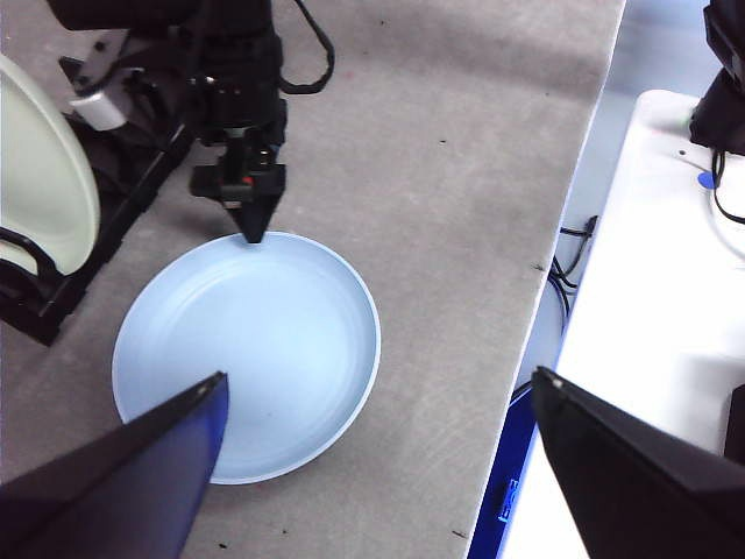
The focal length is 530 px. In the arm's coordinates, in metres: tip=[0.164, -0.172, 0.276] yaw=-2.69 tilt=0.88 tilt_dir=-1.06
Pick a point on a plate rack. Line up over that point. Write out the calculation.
Plate rack: pixel (115, 220)
Where the gripper would land: (411, 512)
Offset right in the image: about -0.248 m
Offset up in the image: about 0.233 m
Image right, in the arm's axes = (cos(yaw), sin(yaw)) = (cos(-2.69), sin(-2.69)) = (-0.900, -0.436)
Image up, in the arm's axes = (-sin(yaw), cos(yaw)) = (0.436, -0.900)
Move = offset right * image right + offset up * image up = -0.248 * (-0.900, -0.436) + 0.233 * (0.436, -0.900) = (0.325, -0.102) m
Target = tip + move = (0.164, -0.172) + (0.325, -0.102) = (0.489, -0.274) m
Length of the move = sqrt(0.325^2 + (-0.102)^2) = 0.341 m
Lined up before the move (within 0.02 m)? 0.341 >= 0.02, so no
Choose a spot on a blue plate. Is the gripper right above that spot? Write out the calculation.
Blue plate: pixel (245, 351)
Where the gripper would land: (411, 512)
Offset right in the image: about -0.127 m
Offset up in the image: about 0.116 m
Image right, in the arm's axes = (cos(yaw), sin(yaw)) = (cos(-2.69), sin(-2.69)) = (-0.900, -0.436)
Image up, in the arm's axes = (-sin(yaw), cos(yaw)) = (0.436, -0.900)
Move = offset right * image right + offset up * image up = -0.127 * (-0.900, -0.436) + 0.116 * (0.436, -0.900) = (0.165, -0.049) m
Target = tip + move = (0.164, -0.172) + (0.165, -0.049) = (0.329, -0.221) m
Length of the move = sqrt(0.165^2 + (-0.049)^2) = 0.172 m
Lined up (within 0.02 m)? 0.172 >= 0.02, so no
